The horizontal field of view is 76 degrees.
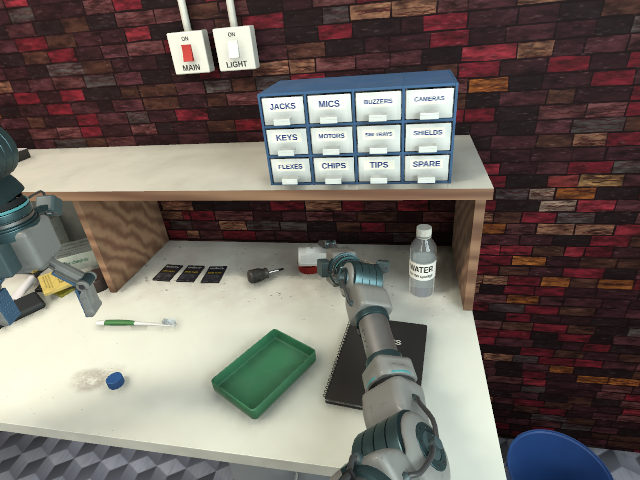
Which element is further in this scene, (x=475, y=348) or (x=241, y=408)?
(x=475, y=348)

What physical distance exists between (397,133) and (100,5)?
768 millimetres

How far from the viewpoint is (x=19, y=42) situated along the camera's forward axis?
1002mm

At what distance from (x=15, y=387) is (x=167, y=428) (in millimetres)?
341

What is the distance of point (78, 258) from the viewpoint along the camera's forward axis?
1.102 meters

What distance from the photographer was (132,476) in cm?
138.2

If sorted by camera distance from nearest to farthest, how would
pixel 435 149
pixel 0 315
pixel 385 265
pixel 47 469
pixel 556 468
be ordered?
pixel 0 315
pixel 435 149
pixel 385 265
pixel 556 468
pixel 47 469

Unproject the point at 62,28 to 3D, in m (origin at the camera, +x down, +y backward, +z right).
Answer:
(-0.503, -0.965, -0.612)

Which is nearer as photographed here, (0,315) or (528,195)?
(0,315)

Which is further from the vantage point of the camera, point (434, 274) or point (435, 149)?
point (434, 274)

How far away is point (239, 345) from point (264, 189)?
314 millimetres

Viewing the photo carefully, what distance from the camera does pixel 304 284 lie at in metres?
0.964

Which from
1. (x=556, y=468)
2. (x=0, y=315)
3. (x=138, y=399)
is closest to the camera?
(x=0, y=315)

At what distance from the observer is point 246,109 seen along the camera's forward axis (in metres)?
0.980

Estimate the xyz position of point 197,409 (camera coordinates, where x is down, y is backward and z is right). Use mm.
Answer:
(284, -679, -205)

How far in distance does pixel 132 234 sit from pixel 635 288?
4.234ft

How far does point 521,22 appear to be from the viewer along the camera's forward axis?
2.595ft

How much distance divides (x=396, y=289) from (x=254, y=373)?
14.45 inches

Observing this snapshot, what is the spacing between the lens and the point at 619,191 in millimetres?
914

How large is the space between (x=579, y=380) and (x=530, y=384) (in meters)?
0.133

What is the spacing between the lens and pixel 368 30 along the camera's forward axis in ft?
2.779

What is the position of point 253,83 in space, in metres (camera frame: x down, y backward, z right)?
(-0.365, -0.946, -0.155)

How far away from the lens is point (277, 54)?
904mm
